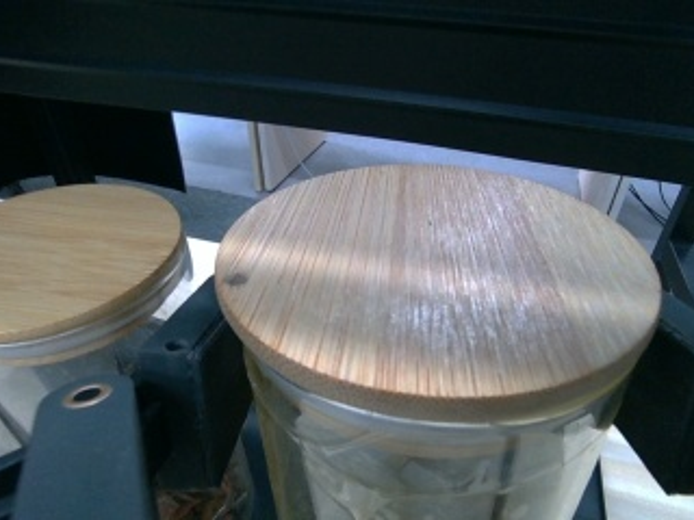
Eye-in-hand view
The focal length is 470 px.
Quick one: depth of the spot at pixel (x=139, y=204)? 0.149 meters
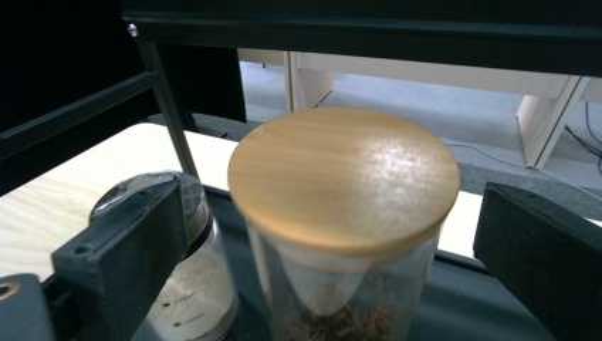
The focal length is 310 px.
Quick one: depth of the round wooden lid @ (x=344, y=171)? 0.089 meters
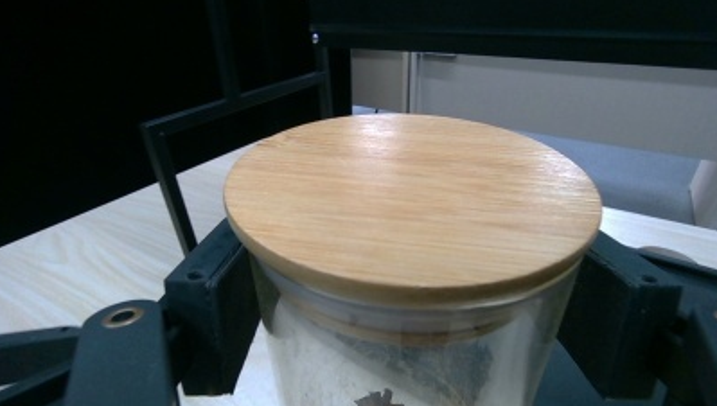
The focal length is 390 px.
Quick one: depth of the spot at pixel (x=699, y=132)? 1.230 meters
